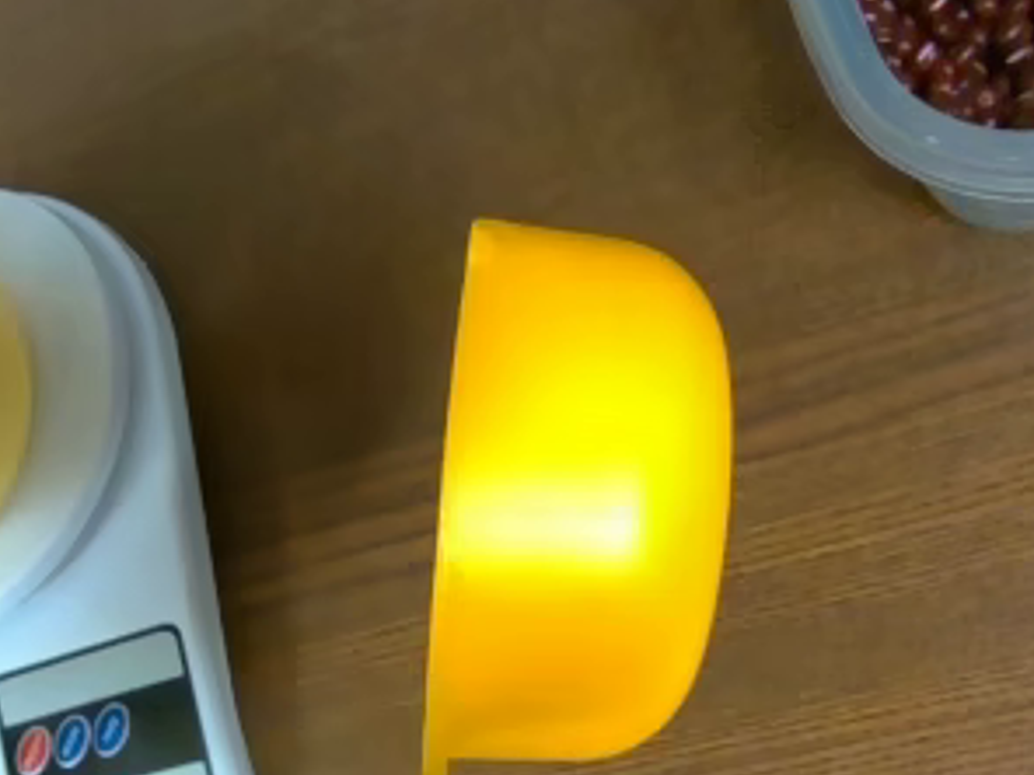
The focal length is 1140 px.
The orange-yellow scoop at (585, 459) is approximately 2.5 cm in width.
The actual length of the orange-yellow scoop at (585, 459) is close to 4.7 cm.
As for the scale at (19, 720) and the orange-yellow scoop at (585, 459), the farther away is the scale.
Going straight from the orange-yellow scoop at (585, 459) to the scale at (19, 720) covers 28.4 cm.
